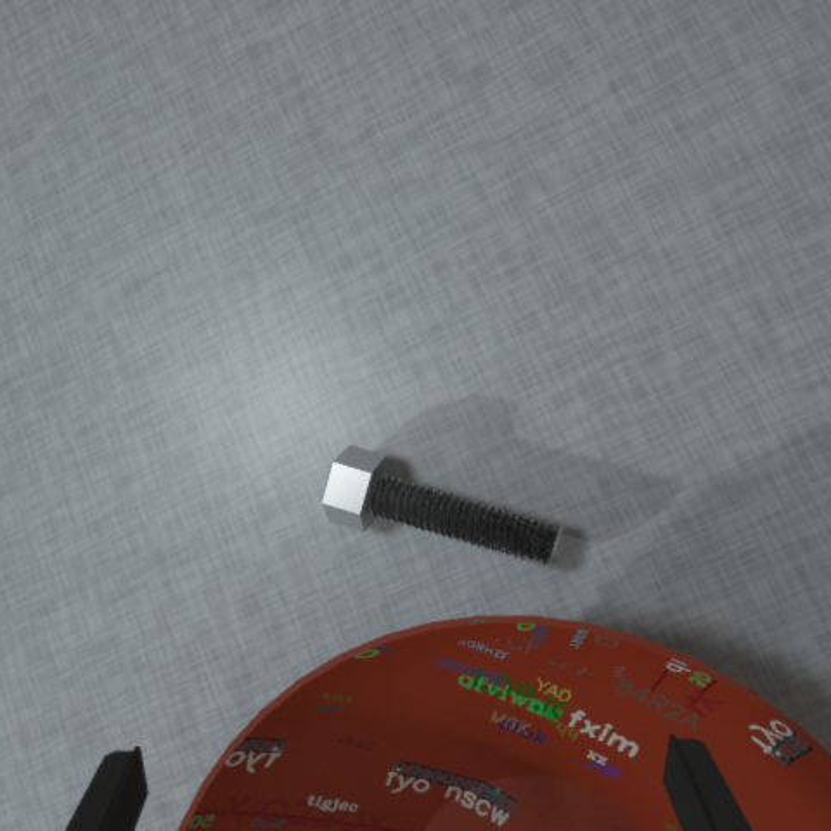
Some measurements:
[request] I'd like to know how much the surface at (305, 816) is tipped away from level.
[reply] Around 43 deg
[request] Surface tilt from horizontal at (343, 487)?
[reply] Around 0 deg
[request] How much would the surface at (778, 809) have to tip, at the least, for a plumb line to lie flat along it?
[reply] Around 46 deg
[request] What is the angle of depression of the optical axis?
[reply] Around 76 deg
